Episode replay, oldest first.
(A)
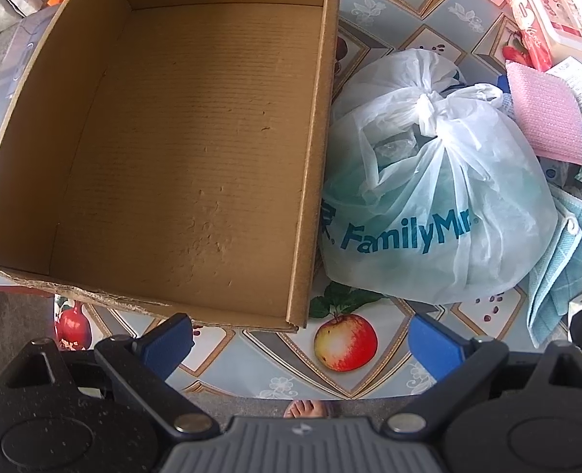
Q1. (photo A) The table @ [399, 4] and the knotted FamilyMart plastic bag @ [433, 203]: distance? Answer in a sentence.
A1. Going straight from the table @ [399, 4] to the knotted FamilyMart plastic bag @ [433, 203] covers 12.7 inches.

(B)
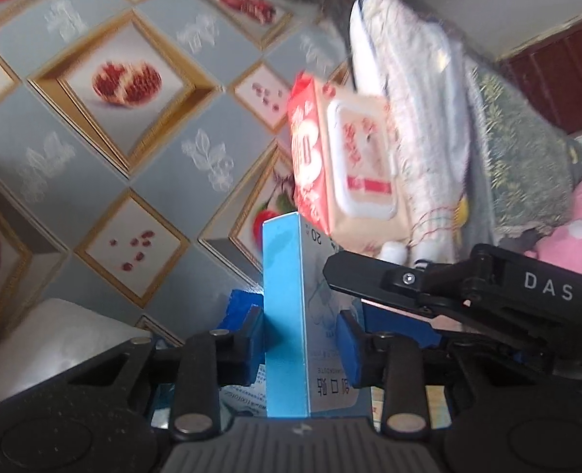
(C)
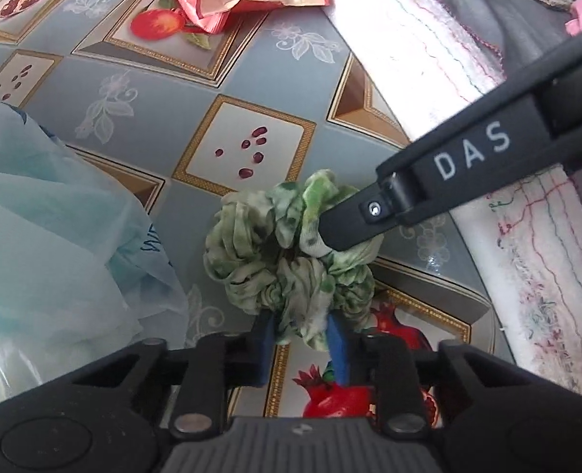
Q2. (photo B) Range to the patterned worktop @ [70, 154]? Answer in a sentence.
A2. The depth of the patterned worktop @ [70, 154] is 9.6 inches.

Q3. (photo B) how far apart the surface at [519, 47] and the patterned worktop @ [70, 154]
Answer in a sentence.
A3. Taking depth into account, the surface at [519, 47] and the patterned worktop @ [70, 154] are 119.6 inches apart.

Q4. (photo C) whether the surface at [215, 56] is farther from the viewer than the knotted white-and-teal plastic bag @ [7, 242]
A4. yes

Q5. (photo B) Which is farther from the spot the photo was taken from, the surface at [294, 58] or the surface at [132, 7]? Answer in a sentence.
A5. Between the surface at [294, 58] and the surface at [132, 7], the object deeper in the scene is the surface at [294, 58].

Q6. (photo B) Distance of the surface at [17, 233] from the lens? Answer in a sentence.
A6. The surface at [17, 233] lies at roughly 8.3 inches from the camera.

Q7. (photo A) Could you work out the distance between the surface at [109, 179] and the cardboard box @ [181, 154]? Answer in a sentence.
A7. The distance separating the surface at [109, 179] and the cardboard box @ [181, 154] is roughly 3.3 inches.

